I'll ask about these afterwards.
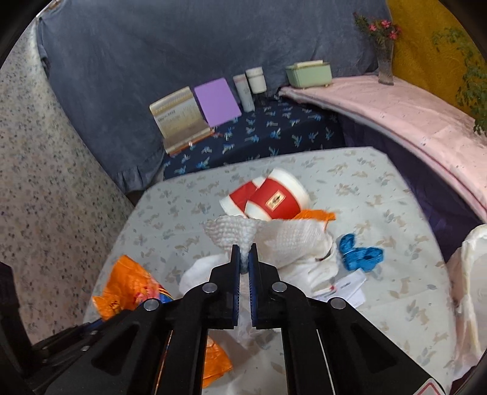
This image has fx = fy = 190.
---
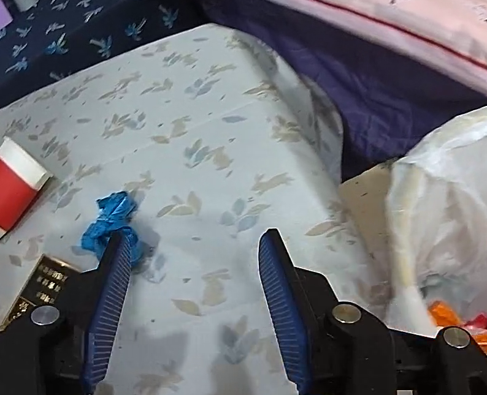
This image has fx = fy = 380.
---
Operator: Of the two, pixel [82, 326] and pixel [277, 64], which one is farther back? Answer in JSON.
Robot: {"estimate": "pixel [277, 64]"}
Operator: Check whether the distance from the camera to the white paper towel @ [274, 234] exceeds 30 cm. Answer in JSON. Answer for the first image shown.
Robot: {"estimate": false}
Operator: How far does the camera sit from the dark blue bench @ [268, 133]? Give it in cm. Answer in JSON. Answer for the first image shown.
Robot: {"estimate_cm": 61.3}
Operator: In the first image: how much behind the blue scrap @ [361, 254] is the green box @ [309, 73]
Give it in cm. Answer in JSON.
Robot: {"estimate_cm": 44.2}
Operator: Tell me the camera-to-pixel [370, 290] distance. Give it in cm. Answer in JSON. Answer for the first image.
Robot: {"estimate_cm": 17.8}
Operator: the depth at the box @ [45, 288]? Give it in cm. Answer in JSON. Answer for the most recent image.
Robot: {"estimate_cm": 23.9}
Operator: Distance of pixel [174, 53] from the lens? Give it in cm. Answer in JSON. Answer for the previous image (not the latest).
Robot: {"estimate_cm": 58.6}
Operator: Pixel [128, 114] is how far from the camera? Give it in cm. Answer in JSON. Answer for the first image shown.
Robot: {"estimate_cm": 66.5}
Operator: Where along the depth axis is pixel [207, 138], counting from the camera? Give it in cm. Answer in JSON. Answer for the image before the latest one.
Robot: {"estimate_cm": 72.4}
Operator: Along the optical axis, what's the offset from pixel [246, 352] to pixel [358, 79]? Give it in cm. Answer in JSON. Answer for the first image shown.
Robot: {"estimate_cm": 52.8}
